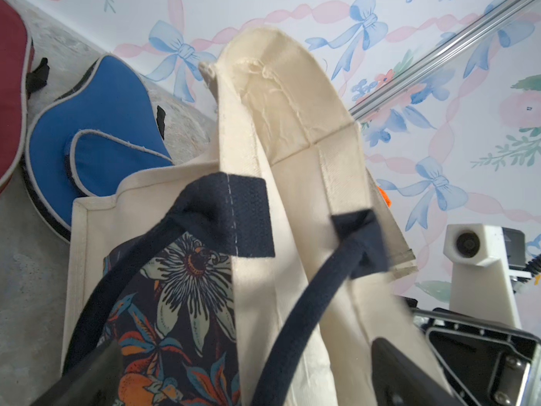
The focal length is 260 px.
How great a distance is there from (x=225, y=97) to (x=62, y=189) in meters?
0.205

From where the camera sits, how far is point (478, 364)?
17.3 centimetres

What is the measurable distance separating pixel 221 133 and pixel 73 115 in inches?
9.70

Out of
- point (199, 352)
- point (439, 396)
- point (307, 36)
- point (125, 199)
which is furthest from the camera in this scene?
point (307, 36)

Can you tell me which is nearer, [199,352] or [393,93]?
[199,352]

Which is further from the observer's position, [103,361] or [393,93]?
[393,93]

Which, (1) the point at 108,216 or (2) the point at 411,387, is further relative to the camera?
(1) the point at 108,216

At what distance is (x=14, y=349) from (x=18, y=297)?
37 millimetres

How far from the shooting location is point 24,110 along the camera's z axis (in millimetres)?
230

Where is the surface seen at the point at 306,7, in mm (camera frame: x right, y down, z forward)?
(67, -356, 509)

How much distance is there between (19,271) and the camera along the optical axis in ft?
0.659

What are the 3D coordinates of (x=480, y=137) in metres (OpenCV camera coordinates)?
(0.502, -0.148, 0.674)

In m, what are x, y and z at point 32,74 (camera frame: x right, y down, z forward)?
(-0.251, -0.127, 0.250)

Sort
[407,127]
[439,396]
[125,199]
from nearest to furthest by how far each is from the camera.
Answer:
[439,396] → [125,199] → [407,127]

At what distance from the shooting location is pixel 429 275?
0.679m

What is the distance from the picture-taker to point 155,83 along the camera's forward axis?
1.664 ft

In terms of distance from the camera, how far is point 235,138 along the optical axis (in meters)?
0.127

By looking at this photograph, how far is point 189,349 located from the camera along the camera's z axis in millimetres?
159

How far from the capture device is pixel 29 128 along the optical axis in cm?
22.7

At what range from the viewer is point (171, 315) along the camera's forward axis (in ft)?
0.545

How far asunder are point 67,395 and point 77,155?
250 millimetres

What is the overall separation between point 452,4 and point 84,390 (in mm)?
873

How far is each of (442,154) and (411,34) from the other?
0.947ft
